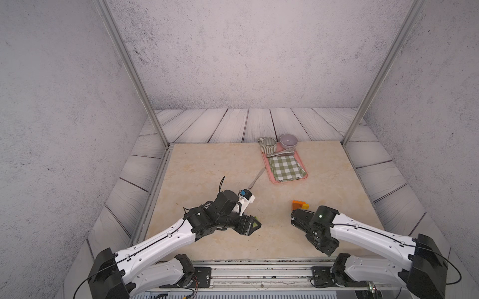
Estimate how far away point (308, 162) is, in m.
1.135
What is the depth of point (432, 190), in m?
0.685
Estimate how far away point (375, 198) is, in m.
0.992
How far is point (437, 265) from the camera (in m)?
0.435
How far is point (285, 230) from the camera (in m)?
0.871
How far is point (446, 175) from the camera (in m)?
0.634
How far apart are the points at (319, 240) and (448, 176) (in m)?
0.483
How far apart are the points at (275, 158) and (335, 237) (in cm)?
63.4
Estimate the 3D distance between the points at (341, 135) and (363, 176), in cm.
29.7
